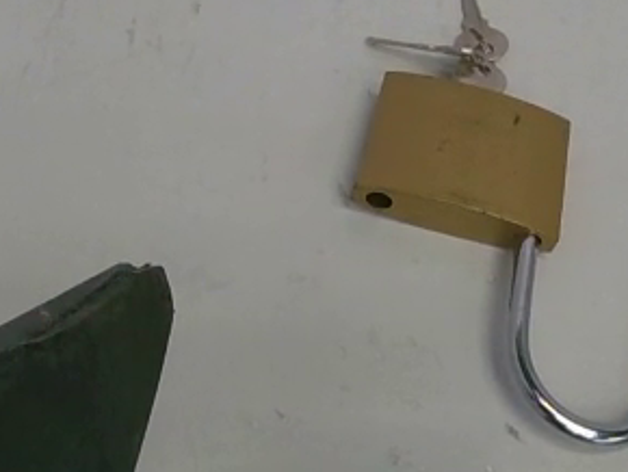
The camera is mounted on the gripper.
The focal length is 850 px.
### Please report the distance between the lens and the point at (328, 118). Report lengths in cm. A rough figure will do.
It's 29cm away.

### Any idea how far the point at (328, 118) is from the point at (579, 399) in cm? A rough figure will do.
~12cm

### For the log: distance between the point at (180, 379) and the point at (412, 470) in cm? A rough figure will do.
The distance is about 7cm.

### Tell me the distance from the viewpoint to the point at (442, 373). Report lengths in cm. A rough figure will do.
25cm from the camera.

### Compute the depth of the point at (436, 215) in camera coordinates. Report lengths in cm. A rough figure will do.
Approximately 27cm.

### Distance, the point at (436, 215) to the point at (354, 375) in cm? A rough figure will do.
About 6cm.

